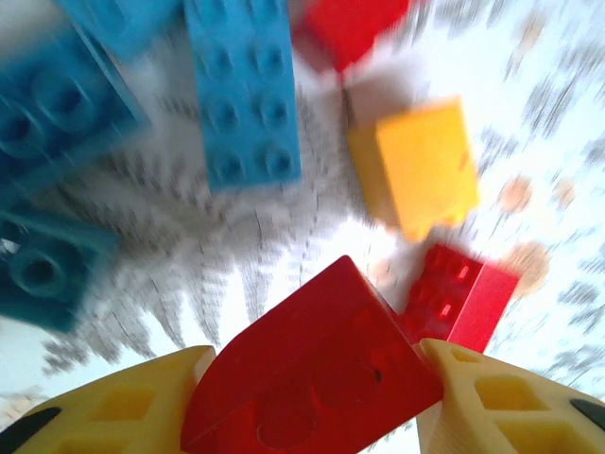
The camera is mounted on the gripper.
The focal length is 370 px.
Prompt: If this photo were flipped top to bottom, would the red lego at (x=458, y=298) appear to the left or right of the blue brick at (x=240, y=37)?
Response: right

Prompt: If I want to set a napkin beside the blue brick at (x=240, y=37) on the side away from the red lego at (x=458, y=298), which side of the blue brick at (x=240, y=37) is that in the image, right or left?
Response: left

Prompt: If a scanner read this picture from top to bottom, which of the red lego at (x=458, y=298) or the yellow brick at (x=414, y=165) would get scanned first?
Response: the yellow brick

